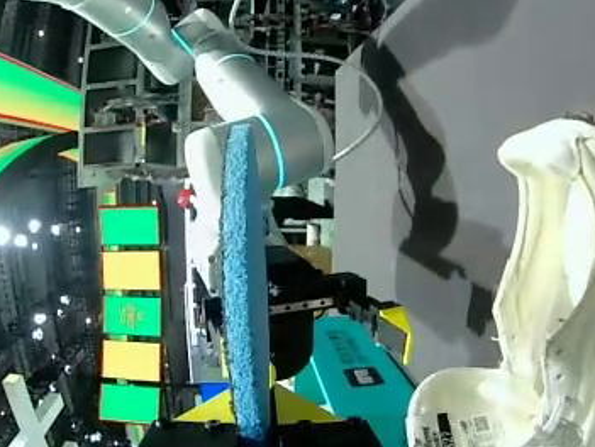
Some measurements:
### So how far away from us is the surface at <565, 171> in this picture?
Close to 0.145 metres.

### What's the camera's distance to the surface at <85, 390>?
Its depth is about 5.995 metres.

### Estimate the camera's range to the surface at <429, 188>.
0.481 metres, roughly.

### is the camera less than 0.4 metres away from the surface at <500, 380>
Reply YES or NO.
YES

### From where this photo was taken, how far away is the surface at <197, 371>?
It's about 6.644 metres away.

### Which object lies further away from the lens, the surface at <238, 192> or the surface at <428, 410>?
The surface at <428, 410>, it's more distant.

